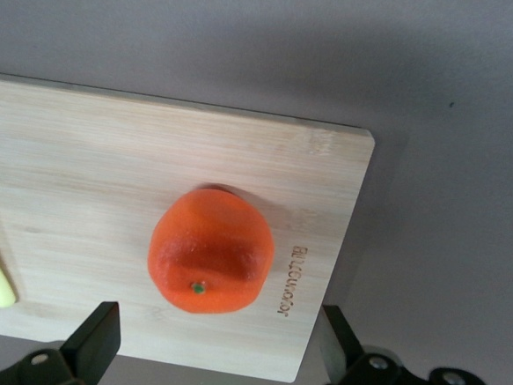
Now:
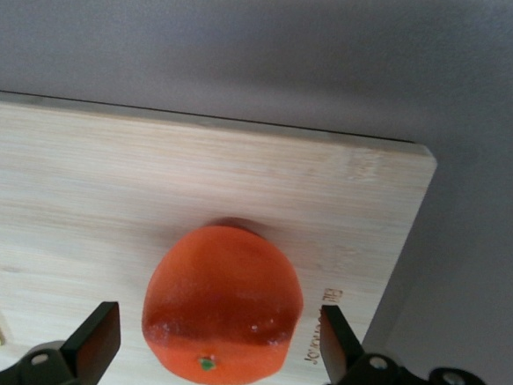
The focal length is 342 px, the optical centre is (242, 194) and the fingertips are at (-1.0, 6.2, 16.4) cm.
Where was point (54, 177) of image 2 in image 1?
[78, 148]
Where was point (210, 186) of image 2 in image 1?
[203, 157]
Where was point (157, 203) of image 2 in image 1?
[160, 172]
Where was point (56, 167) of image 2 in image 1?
[80, 140]
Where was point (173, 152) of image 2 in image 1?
[175, 130]
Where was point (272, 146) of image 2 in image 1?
[251, 126]
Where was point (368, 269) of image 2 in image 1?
[327, 229]
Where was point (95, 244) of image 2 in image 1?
[107, 207]
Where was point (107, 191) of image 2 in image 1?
[120, 161]
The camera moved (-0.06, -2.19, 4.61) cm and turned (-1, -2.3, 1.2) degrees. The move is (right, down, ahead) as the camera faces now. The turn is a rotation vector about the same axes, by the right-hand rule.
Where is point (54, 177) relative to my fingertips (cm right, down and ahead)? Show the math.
Same point in image 1: (78, 148)
Lens distortion: small
Corrected for the turn = (78, 148) rotated by (1, 2.3, -1.2) degrees = (93, 146)
Parallax in x = 93 - 54 = 39 px
Pixels from centre = 93 - 242 = -149 px
Depth = (focal length * move right - pixels from centre * move ahead) / parallax = (342 * (-0.06) - (-149) * 4.61) / 39 = (-20.52 - (-686.89)) / 39 = 666.37 / 39 = 17.1 cm
Right of the camera = (x - centre x) * depth / focal length = (54 - 242) * 17.1 / 342 = -9.4 cm
Down from the camera = (y - centre y) * depth / focal length = (177 - 194) * 17.1 / 342 = -0.9 cm
From the fingertips = (right, down, depth) - fingertips = (-9.4, -0.9, 17.1) - (-1.0, 6.2, 16.4) = (-8.4, -7.1, 0.7) cm
Would closing now pinch that exact spot? no
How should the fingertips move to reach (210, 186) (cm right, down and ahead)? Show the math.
Same point in image 1: (203, 157)
Lens distortion: small
Corrected for the turn = (203, 157) rotated by (1, 2.3, -1.2) degrees = (216, 152)
Parallax in y = 152 - 186 = -34 px
Pixels from centre = 152 - 194 = -42 px
Depth = (focal length * move down - pixels from centre * move ahead) / parallax = (342 * (-2.19) - (-42) * 4.61) / (-34) = (-748.98 - (-193.62)) / (-34) = -555.36 / (-34) = 16.3 cm
Right of the camera = (x - centre x) * depth / focal length = (210 - 242) * 16.3 / 342 = -1.5 cm
Down from the camera = (y - centre y) * depth / focal length = (186 - 194) * 16.3 / 342 = -0.4 cm
From the fingertips = (right, down, depth) - fingertips = (-1.5, -0.4, 16.3) - (-1.0, 6.2, 16.4) = (-0.5, -6.6, -0.1) cm
Would closing now pinch that exact spot? no
